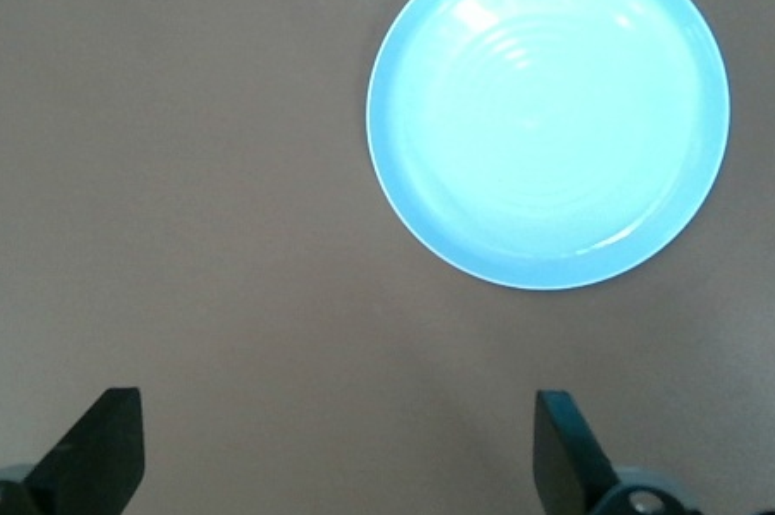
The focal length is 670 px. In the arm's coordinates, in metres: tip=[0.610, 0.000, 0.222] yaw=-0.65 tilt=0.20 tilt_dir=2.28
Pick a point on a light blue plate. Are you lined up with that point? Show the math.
Light blue plate: at (549, 98)
Going straight down, the gripper lands at: (438, 265)
Offset right in the image ≈ 0.061 m
Offset up in the image ≈ 0.093 m
Image right, in the arm's axes = (cos(yaw), sin(yaw)) = (cos(-0.65), sin(-0.65)) = (0.796, -0.605)
Image up, in the arm's axes = (-sin(yaw), cos(yaw)) = (0.605, 0.796)
Move = offset right * image right + offset up * image up = 0.061 * (0.796, -0.605) + 0.093 * (0.605, 0.796) = (0.105, 0.037) m
Goal = tip + move = (0.610, 0.000) + (0.105, 0.037) = (0.715, 0.037) m
Distance to move = sqrt(0.105^2 + 0.037^2) = 0.111 m
Lined up (within 0.02 m)? 0.111 >= 0.02, so no
